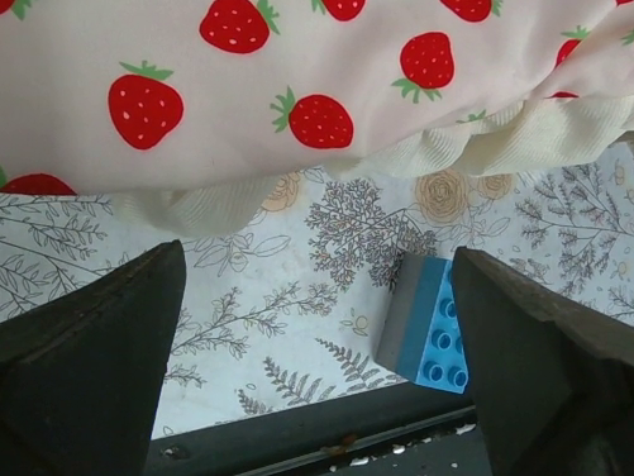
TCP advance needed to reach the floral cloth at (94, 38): 2 centimetres.
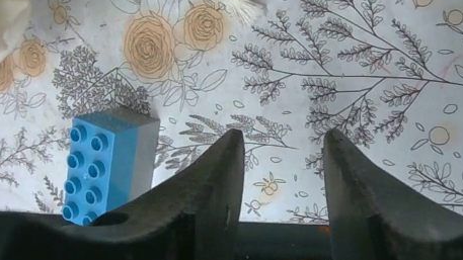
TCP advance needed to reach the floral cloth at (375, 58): 6 centimetres.
